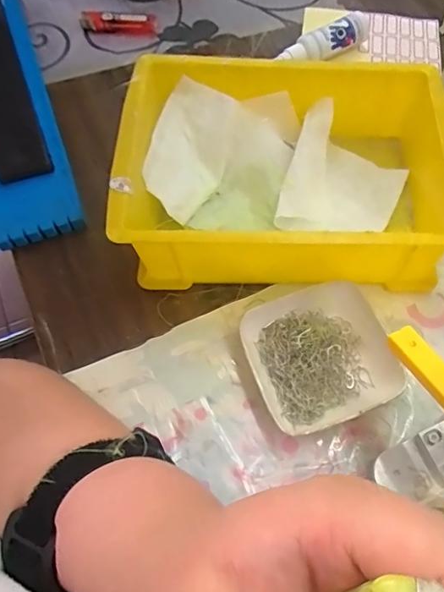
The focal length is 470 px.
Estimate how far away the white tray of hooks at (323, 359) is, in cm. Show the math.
Endpoints: (292, 290), (350, 420)
Actual span ≈ 10.0 cm
Span in pixels = √((350 - 292)² + (420 - 290)²) = 142 px
Distance from the camera = focal length · actual span / span in pixels = 470 · 10.0 / 142 = 33.1 cm
